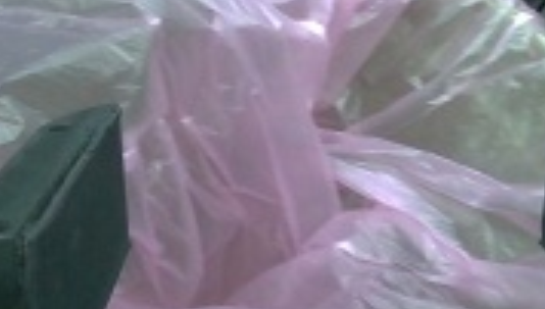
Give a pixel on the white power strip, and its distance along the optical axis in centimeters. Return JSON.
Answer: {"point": null, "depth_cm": null}
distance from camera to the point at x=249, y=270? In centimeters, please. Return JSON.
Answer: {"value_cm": 17.7}
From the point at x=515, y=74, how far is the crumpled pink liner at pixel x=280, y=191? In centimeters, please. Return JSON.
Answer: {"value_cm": 7.8}
